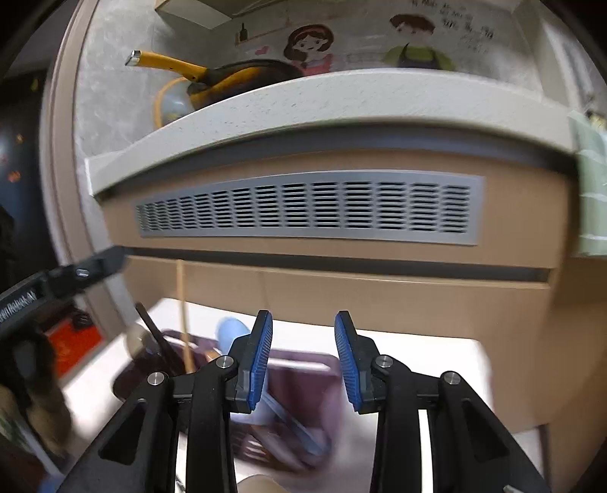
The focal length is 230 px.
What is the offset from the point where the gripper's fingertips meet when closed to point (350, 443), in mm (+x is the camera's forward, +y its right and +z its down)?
(40, 46, 144)

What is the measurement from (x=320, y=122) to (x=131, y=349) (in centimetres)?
28.7

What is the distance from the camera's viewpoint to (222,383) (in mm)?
68

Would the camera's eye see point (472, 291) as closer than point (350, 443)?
No

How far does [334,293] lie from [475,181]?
8.98 inches

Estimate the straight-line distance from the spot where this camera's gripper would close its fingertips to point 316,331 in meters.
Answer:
0.216

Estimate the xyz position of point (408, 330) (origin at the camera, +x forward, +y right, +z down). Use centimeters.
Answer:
(29.2, 14.8, 10.2)

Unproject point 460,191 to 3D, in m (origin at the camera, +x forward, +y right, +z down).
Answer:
(0.201, 0.170, -0.071)

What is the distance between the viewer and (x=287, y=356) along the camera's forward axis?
168 millimetres

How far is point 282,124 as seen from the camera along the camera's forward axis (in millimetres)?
218

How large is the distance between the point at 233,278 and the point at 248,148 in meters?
0.203

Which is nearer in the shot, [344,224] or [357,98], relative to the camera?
[357,98]

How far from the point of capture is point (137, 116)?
49.1cm

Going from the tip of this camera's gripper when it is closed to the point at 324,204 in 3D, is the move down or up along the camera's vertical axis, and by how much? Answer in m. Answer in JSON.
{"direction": "up", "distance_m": 0.097}

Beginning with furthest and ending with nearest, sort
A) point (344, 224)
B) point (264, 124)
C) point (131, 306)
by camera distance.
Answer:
point (131, 306) → point (344, 224) → point (264, 124)

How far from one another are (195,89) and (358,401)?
0.619m

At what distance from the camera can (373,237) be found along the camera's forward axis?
0.259 metres

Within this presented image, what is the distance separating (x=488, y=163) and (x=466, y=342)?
238mm

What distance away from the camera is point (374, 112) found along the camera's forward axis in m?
0.183

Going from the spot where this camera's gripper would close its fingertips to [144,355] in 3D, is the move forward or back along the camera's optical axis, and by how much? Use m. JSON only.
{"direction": "forward", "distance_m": 0.036}

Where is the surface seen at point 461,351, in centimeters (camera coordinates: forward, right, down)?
(24.4, 21.6, 12.8)

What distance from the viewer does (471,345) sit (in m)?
0.248

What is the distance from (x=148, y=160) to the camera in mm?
300

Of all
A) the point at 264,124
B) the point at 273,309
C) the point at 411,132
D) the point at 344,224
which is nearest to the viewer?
the point at 411,132

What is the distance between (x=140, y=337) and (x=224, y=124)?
0.250 meters

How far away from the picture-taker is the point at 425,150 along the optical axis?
0.200 m
